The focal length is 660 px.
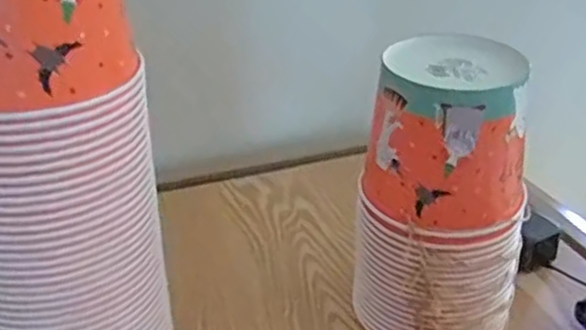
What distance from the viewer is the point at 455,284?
597mm

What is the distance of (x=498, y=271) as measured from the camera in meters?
0.611

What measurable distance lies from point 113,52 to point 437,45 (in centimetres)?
29.5

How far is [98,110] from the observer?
466 millimetres

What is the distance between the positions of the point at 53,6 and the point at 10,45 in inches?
1.37

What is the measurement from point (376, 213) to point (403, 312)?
10.1 cm

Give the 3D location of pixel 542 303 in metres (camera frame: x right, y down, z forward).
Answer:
(0.272, 0.151, 0.707)

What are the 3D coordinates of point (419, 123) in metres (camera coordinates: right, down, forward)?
(0.105, -0.034, 0.543)

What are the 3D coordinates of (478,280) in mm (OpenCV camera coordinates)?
(170, 106, 599)

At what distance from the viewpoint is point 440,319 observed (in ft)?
2.009

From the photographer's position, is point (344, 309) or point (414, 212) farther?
point (344, 309)

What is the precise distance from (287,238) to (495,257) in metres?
0.291

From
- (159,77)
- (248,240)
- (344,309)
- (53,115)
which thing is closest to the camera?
(53,115)

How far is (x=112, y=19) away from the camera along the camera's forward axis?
46.4 centimetres

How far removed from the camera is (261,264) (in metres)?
0.776

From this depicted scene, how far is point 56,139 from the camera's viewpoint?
0.456 metres

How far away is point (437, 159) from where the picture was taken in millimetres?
546

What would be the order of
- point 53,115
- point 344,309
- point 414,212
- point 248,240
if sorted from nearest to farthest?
point 53,115 < point 414,212 < point 344,309 < point 248,240

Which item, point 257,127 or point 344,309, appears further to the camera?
point 257,127

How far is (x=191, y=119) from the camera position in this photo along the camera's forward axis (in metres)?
1.091

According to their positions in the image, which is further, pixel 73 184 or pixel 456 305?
pixel 456 305

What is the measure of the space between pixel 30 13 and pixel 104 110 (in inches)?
3.19

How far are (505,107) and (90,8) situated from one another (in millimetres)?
323
